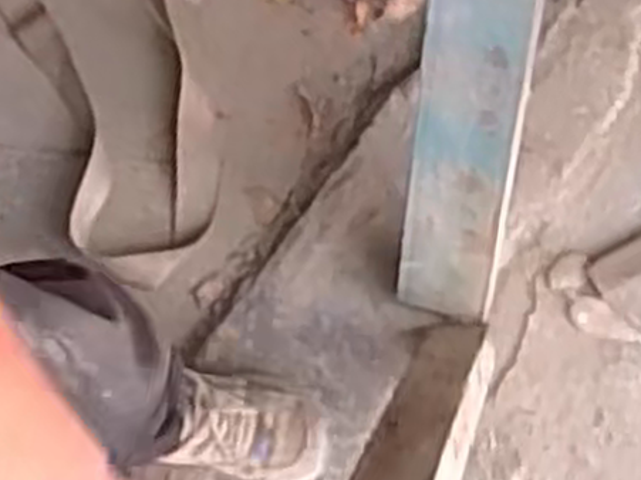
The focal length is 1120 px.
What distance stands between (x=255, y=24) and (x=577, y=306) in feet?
1.724

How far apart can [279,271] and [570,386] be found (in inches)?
13.66

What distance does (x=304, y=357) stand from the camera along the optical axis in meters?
1.274

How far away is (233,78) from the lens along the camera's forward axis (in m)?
1.393

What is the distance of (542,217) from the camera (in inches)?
48.85

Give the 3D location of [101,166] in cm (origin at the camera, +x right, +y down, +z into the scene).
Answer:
(-24.6, -8.7, 138.9)

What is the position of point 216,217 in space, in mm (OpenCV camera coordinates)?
(-114, -27, 1356)

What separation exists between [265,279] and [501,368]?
11.10 inches

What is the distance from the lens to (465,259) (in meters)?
1.161

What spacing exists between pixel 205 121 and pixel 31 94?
212mm

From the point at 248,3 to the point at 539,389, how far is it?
587 millimetres

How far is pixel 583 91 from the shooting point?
1.250 m

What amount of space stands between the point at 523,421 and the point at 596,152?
309 mm

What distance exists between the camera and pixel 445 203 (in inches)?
44.15

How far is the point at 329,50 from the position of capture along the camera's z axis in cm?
137.9

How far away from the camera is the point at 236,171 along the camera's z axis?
4.493 feet

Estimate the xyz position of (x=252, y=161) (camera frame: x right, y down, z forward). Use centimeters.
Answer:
(-7.6, -9.4, 136.6)

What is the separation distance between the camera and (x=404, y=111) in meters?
1.318
